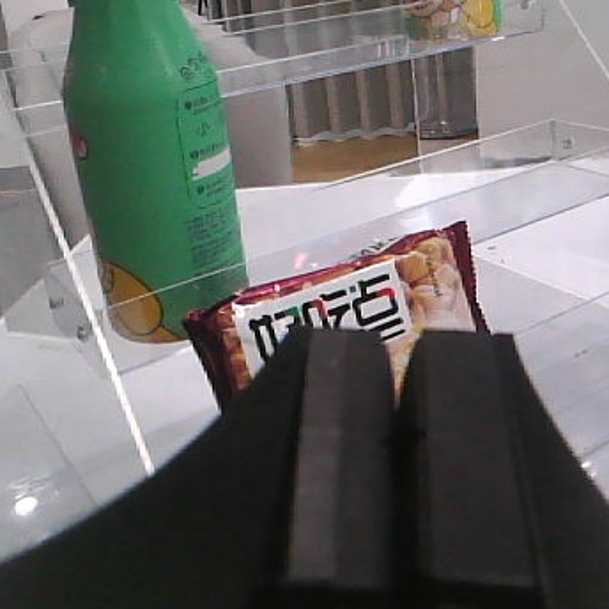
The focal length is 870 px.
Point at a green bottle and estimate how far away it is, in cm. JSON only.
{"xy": [142, 84], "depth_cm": 35.4}
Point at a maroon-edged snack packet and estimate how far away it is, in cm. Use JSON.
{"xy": [406, 285], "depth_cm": 39.5}
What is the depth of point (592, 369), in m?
0.528
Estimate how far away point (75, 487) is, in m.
0.462
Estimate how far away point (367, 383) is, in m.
0.104
